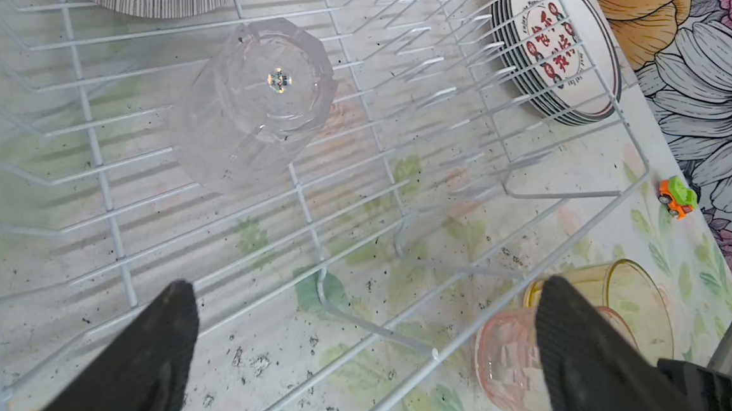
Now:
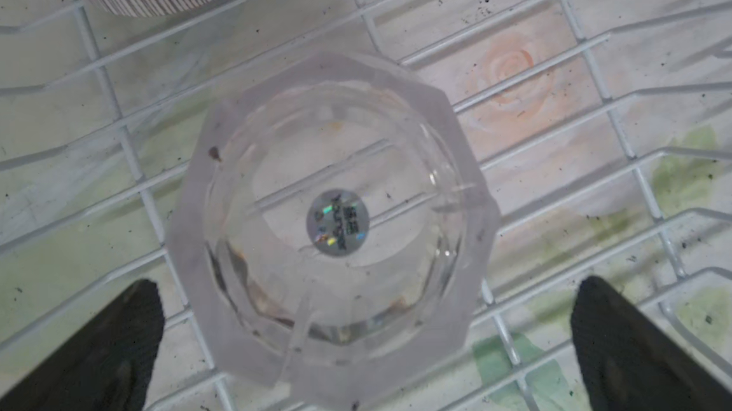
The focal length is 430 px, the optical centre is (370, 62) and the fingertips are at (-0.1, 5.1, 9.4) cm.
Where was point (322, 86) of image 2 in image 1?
[279, 33]
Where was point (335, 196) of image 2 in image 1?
[279, 71]
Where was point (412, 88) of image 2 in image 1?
[310, 43]
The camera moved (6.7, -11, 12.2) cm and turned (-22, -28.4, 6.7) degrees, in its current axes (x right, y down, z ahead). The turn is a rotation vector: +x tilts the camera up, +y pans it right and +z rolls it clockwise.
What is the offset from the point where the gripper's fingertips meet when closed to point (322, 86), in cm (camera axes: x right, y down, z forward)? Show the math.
Match in image 1: (279, 33)
Lens distortion: small
Corrected for the turn = (279, 33) rotated by (22, 28.4, -6.7) degrees = (487, -153)
Disparity in y = -153 - 86 = -239 px
Pixels from centre = -153 - 62 = -215 px
Depth = (focal length * move down - pixels from centre * move ahead) / disparity = (430 * (-11) - (-215) * 12.2) / (-239) = (-4730 - (-2623)) / (-239) = -2107 / (-239) = 8.8 cm
Right of the camera = (x - centre x) * depth / focal length = (322 - 370) * 8.8 / 430 = -1.0 cm
Down from the camera = (y - centre y) * depth / focal length = (86 - 62) * 8.8 / 430 = 0.5 cm
Offset = (right, down, depth) - fingertips = (-1.0, 0.5, 8.8) - (-0.1, 5.1, 9.4) = (-0.9, -4.6, -0.6) cm
If I closed now, would that point be between the fingertips? no
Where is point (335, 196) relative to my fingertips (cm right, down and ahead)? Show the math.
Match in image 1: (279, 71)
Lens distortion: small
Corrected for the turn = (279, 71) rotated by (22, 28.4, -6.7) degrees = (492, -108)
Disparity in y = -108 - 196 = -304 px
Pixels from centre = -108 - 62 = -170 px
Depth = (focal length * move down - pixels from centre * move ahead) / disparity = (430 * (-11) - (-170) * 12.2) / (-304) = (-4730 - (-2074)) / (-304) = -2656 / (-304) = 8.7 cm
Right of the camera = (x - centre x) * depth / focal length = (335 - 370) * 8.7 / 430 = -0.7 cm
Down from the camera = (y - centre y) * depth / focal length = (196 - 62) * 8.7 / 430 = 2.7 cm
Offset = (right, down, depth) - fingertips = (-0.7, 2.7, 8.7) - (-0.1, 5.1, 9.4) = (-0.6, -2.4, -0.7) cm
If I closed now, would that point be between the fingertips? no
